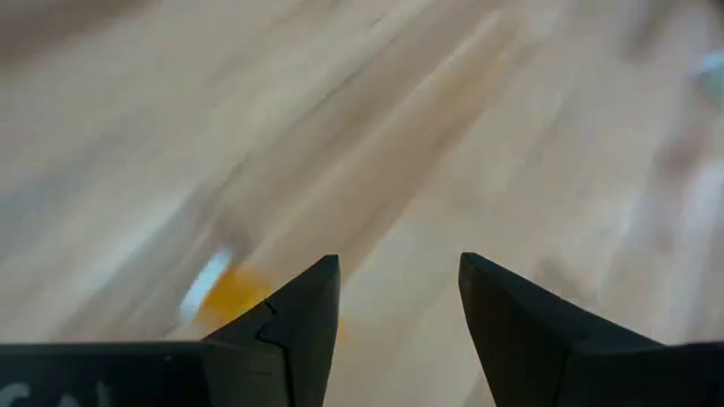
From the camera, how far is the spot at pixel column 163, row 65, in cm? It's about 19 centimeters away.
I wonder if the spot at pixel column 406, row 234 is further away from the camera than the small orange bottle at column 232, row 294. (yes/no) Yes.
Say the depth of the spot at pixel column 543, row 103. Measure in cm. It's 28 centimeters away.
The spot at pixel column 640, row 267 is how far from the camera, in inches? It's 10 inches away.
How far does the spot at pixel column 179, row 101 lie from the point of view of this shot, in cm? 18 centimeters.
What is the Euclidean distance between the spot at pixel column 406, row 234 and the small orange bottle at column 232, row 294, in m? Approximately 0.10 meters.
